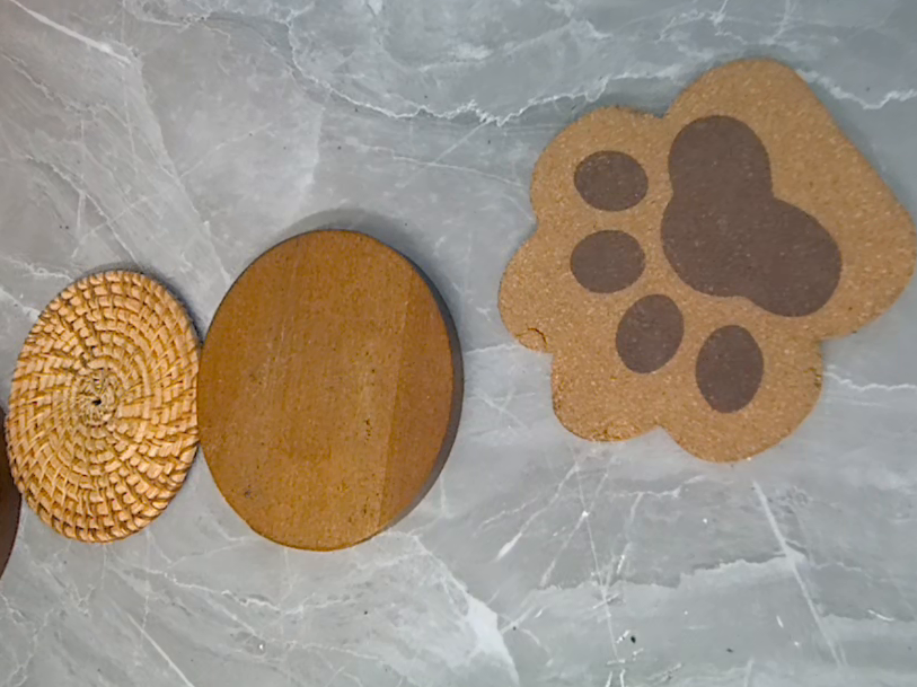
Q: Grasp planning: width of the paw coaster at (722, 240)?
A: 11.5cm
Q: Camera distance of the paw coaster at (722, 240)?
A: 24.1cm
